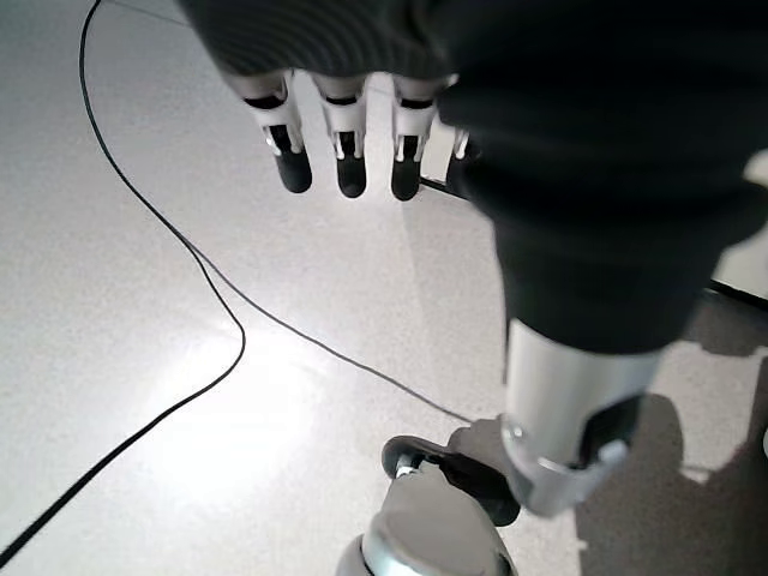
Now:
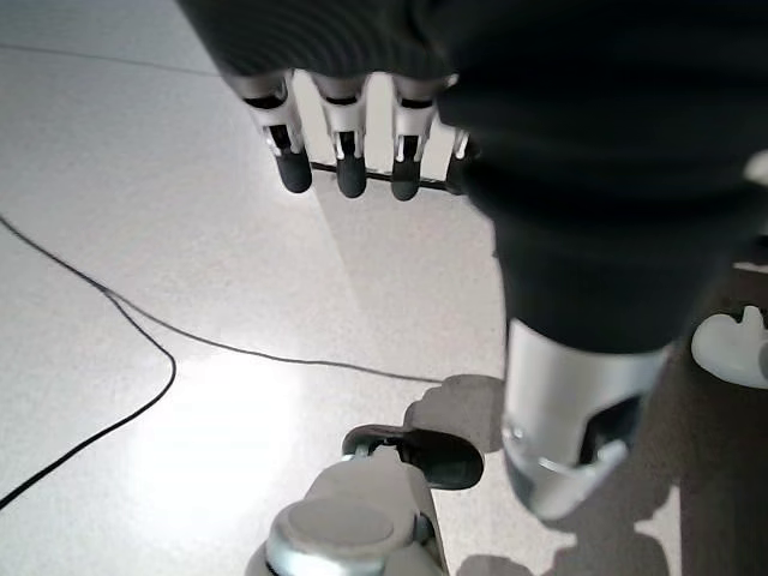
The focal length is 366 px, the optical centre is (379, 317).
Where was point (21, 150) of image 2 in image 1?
[146, 109]
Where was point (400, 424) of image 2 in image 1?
[443, 444]
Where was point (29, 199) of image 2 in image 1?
[145, 156]
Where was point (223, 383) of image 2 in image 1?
[283, 362]
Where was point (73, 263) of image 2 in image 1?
[173, 222]
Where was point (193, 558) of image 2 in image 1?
[223, 519]
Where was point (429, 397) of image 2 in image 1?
[477, 427]
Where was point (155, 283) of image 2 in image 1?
[240, 256]
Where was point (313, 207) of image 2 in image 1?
[399, 212]
